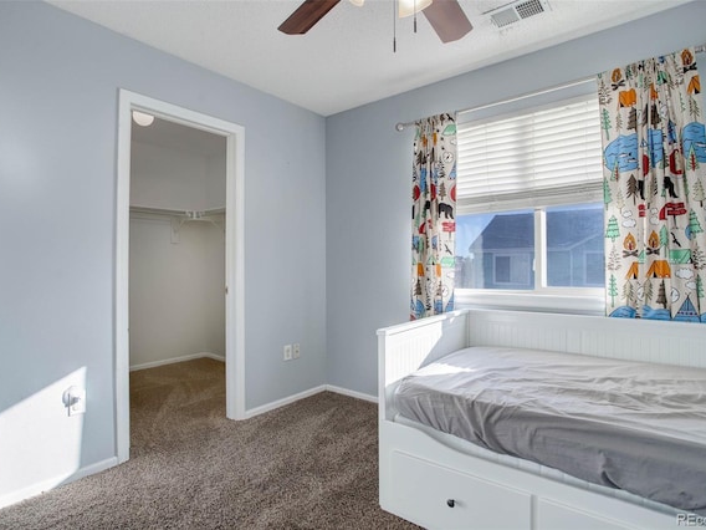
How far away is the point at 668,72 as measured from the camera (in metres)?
1.96

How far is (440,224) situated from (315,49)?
1406 millimetres

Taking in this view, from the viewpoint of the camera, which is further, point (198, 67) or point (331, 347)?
point (331, 347)

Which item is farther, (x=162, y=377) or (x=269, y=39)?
(x=162, y=377)

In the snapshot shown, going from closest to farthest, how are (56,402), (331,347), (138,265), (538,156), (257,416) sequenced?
(56,402) < (538,156) < (257,416) < (331,347) < (138,265)

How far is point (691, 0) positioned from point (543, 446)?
7.65 feet

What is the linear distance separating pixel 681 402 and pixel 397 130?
2.43 metres

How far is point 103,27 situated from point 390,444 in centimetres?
273

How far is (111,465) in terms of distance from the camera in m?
2.19

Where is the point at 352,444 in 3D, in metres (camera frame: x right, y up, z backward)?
(0.00, -1.13, -2.40)

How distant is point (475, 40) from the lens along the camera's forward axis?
7.64ft

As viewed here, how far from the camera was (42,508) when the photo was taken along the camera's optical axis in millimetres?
1822

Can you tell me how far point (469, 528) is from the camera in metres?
1.48

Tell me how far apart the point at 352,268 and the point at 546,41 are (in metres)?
2.11

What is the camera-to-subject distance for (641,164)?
6.60 feet

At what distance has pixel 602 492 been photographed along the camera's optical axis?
1246 mm

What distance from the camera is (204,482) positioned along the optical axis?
2.02 metres

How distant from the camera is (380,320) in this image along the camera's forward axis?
3.18 meters

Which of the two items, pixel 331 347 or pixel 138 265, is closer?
pixel 331 347

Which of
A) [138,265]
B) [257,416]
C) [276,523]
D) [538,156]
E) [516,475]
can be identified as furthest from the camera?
[138,265]

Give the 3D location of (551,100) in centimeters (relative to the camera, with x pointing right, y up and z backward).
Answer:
(124, 103, -238)

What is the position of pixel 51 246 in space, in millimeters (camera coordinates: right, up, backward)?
(-1565, 94, -2019)

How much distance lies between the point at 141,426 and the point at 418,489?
2.08m
